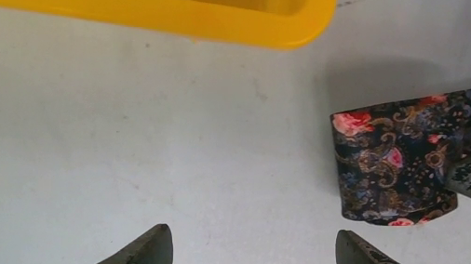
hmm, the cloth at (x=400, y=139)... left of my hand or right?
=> right
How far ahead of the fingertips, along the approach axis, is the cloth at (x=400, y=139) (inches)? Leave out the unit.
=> 2.8
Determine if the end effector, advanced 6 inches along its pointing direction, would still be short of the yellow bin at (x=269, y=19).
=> No.
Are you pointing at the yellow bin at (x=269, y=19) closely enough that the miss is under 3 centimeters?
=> No.
